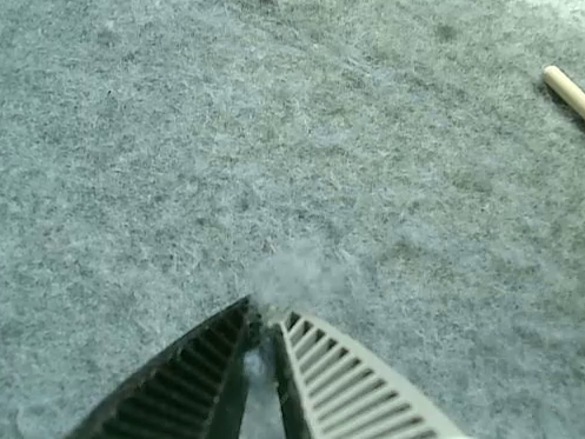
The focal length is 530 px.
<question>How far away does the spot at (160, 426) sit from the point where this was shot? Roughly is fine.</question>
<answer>0.09 m.</answer>
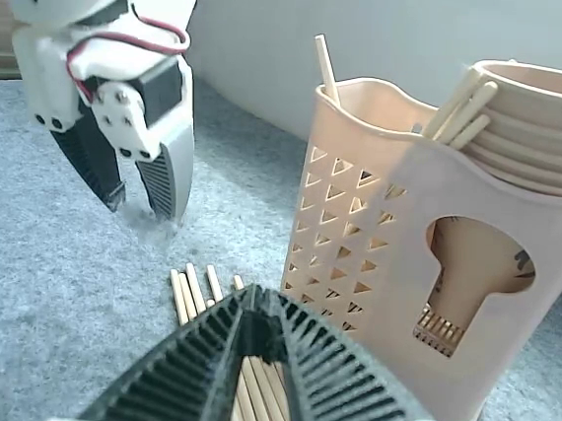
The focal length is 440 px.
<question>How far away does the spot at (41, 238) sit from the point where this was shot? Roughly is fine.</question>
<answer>0.33 m.</answer>
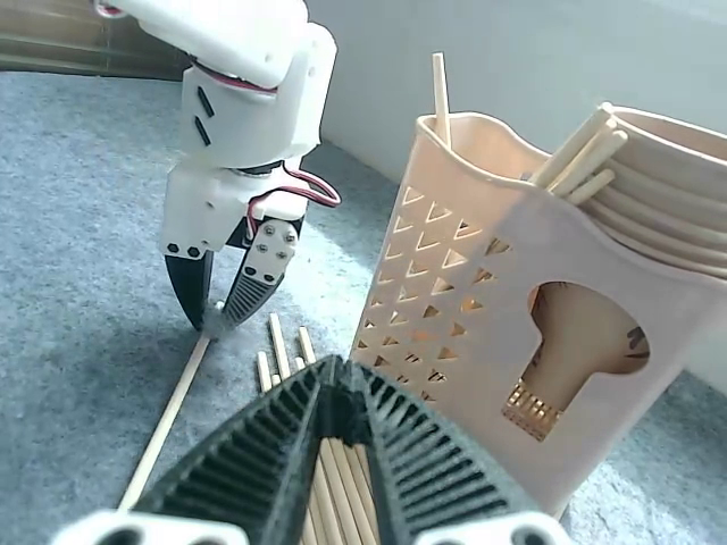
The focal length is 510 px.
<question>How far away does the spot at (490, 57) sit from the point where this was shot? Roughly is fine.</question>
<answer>0.50 m.</answer>
